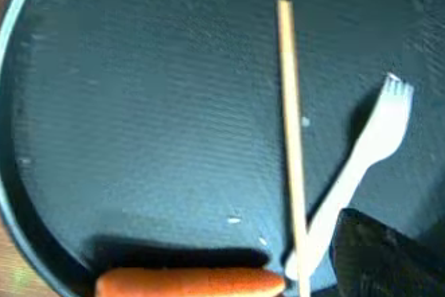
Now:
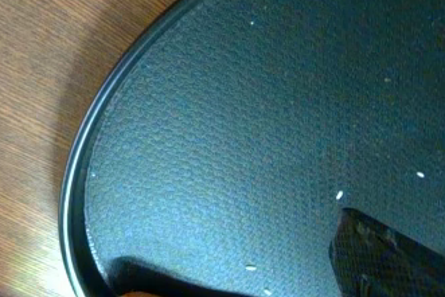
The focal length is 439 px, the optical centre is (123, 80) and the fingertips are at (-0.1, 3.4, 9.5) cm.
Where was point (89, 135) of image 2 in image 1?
[0, 121]
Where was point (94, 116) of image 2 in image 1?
out of view
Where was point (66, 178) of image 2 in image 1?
out of view
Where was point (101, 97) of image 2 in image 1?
out of view
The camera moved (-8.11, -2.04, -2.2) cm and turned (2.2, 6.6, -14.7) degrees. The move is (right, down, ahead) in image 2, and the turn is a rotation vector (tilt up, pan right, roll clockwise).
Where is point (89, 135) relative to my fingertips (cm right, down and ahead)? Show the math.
Same point in image 1: (0, 121)
Lens distortion: small
Without the rotation = (0, 121) rotated by (-2.2, -6.6, 14.7) degrees = (-66, 99)
Shift in x = -66 − 89 = -155 px
Pixels from centre = -66 − 123 = -189 px
Depth = (focal length × move right − pixels from centre × move ahead) ÷ shift = (439 × (-8.11) − (-189) × (-2.2)) ÷ (-155) = (-3560.29 − 415.8) ÷ (-155) = -3976.09 ÷ (-155) = 25.7 cm
Right of the camera = (x − centre x) × depth ÷ focal length = (89 − 123) × 25.7 ÷ 439 = -2.0 cm
Down from the camera = (y − centre y) × depth ÷ focal length = (135 − 80) × 25.7 ÷ 439 = 3.2 cm
Offset = (right, down, depth) − fingertips = (-2.0, 3.2, 25.7) − (-0.1, 3.4, 9.5) = (-1.9, -0.2, 16.2) cm
Is that point where the fingertips would close? no
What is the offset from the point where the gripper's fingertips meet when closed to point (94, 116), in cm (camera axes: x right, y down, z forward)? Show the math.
Same point in image 1: out of view, so can't triangulate
Depth ≈ 24.4 cm
Right of the camera = (x − centre x) × depth ÷ focal length = (94 − 123) × 24.4 ÷ 439 = -1.6 cm
Down from the camera = (y − centre y) × depth ÷ focal length = (116 − 80) × 24.4 ÷ 439 = 2.0 cm
Offset = (right, down, depth) − fingertips = (-1.6, 2.0, 24.4) − (-0.1, 3.4, 9.5) = (-1.5, -1.4, 14.9) cm
Is that point where the fingertips would close? no
